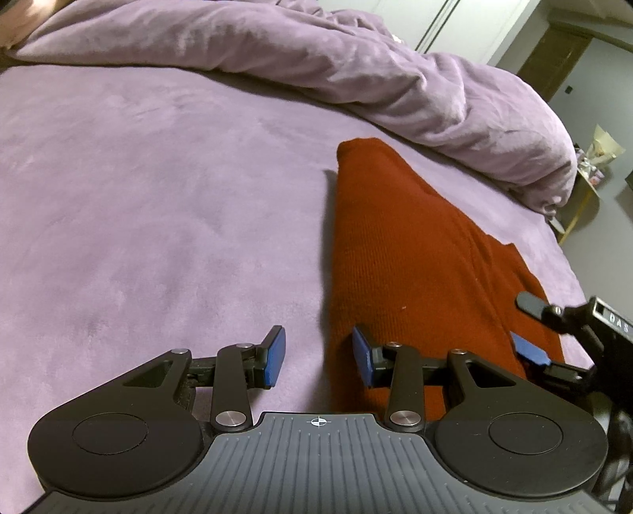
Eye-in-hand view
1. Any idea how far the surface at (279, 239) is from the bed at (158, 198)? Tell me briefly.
104 millimetres
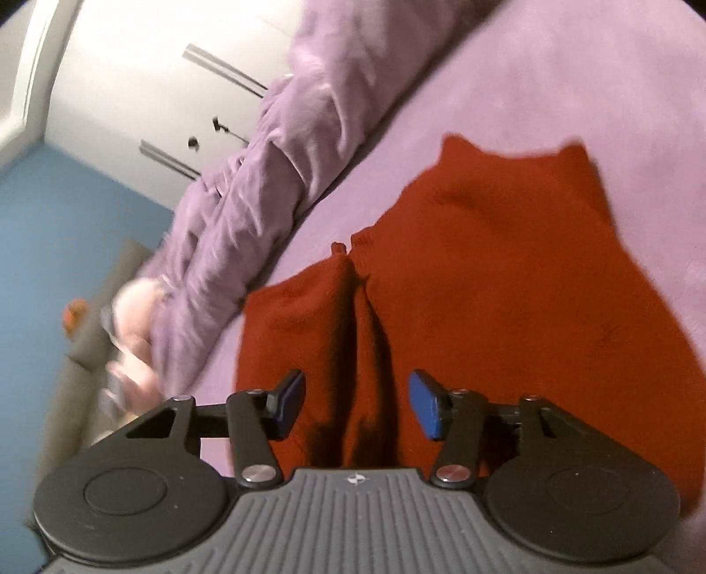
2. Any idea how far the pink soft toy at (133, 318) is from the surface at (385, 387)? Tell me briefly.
928 millimetres
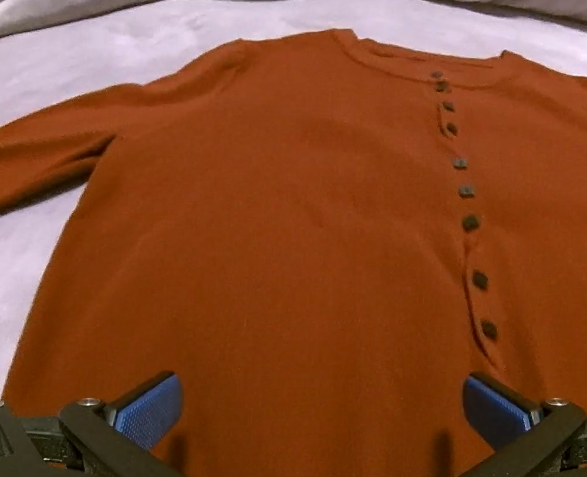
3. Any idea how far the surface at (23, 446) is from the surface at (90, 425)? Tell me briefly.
17 millimetres
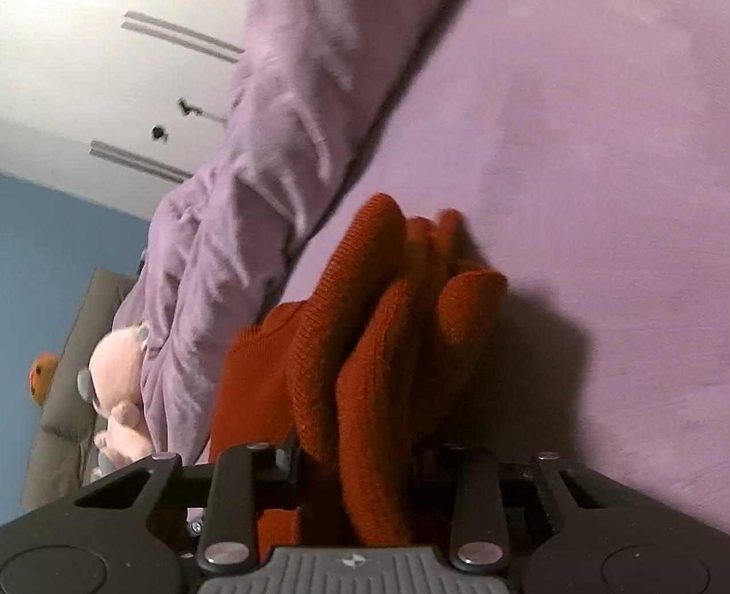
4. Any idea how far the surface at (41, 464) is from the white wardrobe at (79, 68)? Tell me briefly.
1844 millimetres
